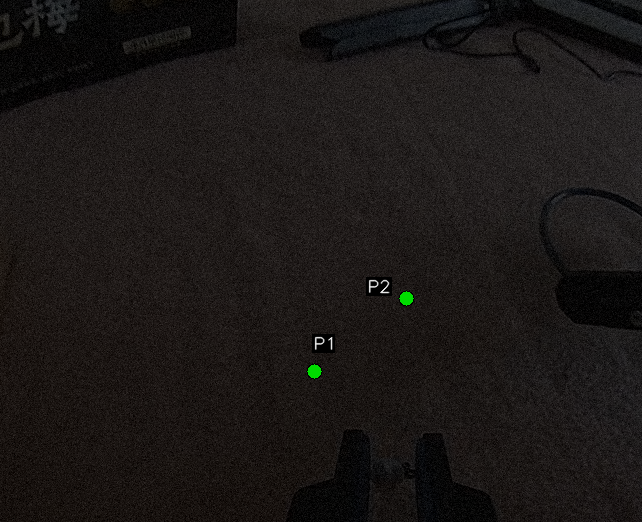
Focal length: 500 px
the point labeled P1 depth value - 158 millimetres.
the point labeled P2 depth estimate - 178 millimetres.
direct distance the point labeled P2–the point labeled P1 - 45 millimetres.
